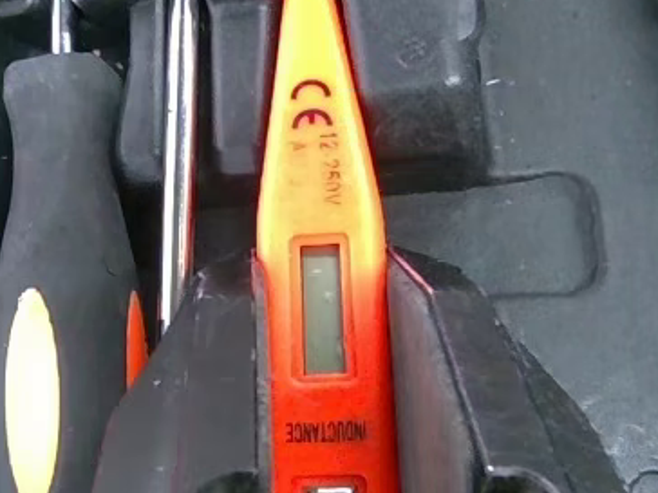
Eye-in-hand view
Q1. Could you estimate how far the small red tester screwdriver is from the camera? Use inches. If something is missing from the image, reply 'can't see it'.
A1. 3.6

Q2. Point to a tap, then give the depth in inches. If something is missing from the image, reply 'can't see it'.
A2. can't see it

